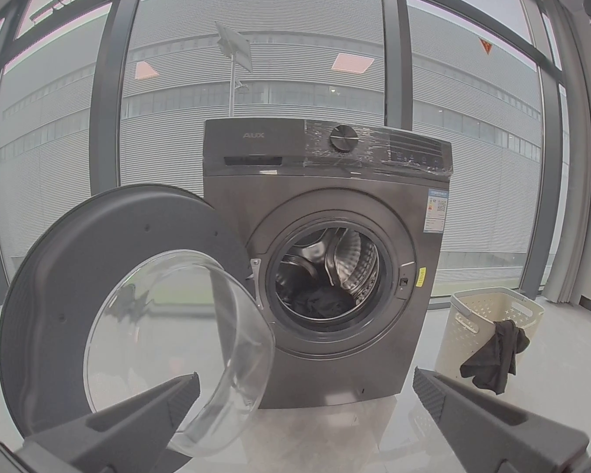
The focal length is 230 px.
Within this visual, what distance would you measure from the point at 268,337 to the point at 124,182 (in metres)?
1.22

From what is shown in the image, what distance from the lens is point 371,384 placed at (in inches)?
24.53

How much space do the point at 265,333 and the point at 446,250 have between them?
1.34 meters

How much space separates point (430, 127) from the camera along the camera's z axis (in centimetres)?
106.2

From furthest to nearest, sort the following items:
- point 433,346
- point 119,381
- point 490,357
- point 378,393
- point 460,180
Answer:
point 460,180 > point 433,346 > point 378,393 > point 490,357 > point 119,381

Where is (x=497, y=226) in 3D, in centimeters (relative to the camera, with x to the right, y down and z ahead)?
(140.1, -10.9, 125.4)

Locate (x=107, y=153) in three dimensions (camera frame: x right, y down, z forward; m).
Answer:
(-0.960, -0.450, 0.946)

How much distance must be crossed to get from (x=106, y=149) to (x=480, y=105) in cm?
211.4

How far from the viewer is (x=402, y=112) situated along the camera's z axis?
0.95 metres

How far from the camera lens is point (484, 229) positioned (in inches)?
49.11

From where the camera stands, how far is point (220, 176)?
0.47m

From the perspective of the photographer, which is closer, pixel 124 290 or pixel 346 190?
pixel 124 290

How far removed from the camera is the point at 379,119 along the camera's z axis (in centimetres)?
107.6

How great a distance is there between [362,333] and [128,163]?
135.0 cm

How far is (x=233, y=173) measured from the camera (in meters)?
0.47

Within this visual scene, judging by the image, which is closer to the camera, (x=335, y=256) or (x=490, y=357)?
(x=490, y=357)

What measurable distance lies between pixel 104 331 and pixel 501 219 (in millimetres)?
1966

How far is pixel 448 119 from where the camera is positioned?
1.06m

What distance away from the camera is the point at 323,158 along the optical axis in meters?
0.47

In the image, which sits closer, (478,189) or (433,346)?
(433,346)

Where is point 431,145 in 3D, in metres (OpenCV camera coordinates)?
(0.324, -0.226, 0.483)

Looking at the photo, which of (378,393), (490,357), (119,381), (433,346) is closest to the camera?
(119,381)

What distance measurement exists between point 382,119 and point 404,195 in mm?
797
